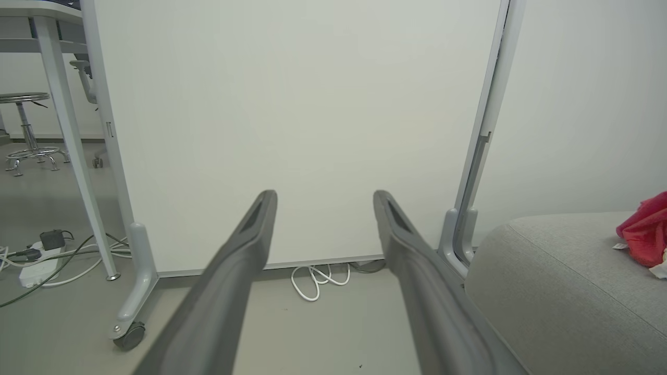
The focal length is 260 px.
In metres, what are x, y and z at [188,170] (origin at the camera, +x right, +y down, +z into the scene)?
(-0.378, -0.025, 0.657)

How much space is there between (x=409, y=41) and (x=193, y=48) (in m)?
0.52

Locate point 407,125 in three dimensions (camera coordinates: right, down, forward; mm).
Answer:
(210, -156, 730)

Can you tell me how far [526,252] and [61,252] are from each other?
4.764 feet

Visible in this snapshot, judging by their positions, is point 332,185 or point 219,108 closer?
point 219,108

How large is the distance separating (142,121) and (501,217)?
3.799 feet

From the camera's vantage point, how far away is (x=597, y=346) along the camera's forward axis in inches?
14.10

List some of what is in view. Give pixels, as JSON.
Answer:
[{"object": "power strip", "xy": [41, 267]}]

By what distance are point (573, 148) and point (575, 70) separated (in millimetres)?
273

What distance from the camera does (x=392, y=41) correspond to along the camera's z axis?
641 millimetres

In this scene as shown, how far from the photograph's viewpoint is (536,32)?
698mm

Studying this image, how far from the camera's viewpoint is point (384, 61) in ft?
2.15

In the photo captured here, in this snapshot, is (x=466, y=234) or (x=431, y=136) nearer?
(x=431, y=136)

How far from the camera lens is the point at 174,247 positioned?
0.73m

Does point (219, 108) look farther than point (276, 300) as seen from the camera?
No

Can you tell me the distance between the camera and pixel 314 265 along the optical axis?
0.92 meters

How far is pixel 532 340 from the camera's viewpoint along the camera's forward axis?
466mm

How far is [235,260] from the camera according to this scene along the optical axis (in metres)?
0.07
